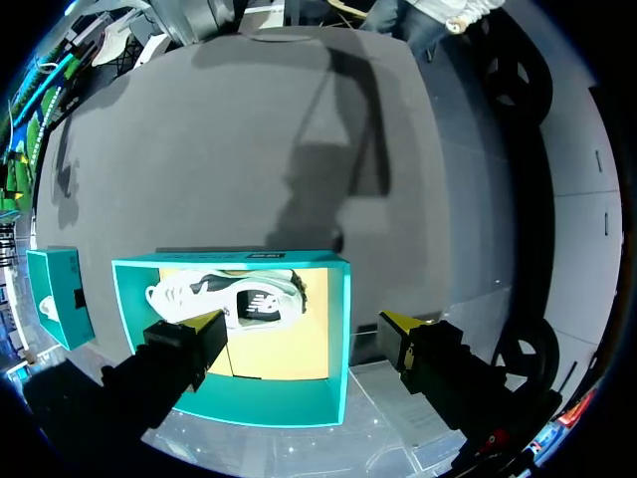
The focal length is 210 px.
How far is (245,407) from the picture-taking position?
28.5 cm

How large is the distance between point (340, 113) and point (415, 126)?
0.581 feet

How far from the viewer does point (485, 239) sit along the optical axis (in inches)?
20.19

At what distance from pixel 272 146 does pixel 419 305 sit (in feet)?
1.48

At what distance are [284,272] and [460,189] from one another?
54.4cm

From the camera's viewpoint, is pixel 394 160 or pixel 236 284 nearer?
pixel 236 284

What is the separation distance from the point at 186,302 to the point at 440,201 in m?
0.54

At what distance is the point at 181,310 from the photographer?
29.0 cm

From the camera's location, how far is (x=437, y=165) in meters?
0.40

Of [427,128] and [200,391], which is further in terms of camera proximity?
[427,128]

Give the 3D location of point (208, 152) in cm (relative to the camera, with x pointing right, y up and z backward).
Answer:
(-20.9, 17.3, -36.6)

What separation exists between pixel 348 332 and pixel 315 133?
0.35 metres

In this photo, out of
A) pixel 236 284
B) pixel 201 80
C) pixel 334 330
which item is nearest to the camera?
pixel 236 284

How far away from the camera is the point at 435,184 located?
0.40m

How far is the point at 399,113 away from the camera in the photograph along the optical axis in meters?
0.39

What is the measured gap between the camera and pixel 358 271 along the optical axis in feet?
1.29

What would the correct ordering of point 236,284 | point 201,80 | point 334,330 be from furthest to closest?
point 201,80 > point 334,330 > point 236,284

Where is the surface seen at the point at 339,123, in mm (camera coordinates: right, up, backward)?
(57, 231, -380)

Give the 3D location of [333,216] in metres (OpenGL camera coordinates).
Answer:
(0.041, 0.040, -0.385)

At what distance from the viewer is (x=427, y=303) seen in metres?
0.41

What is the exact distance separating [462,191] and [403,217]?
11.76 inches

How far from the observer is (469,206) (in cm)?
50.1
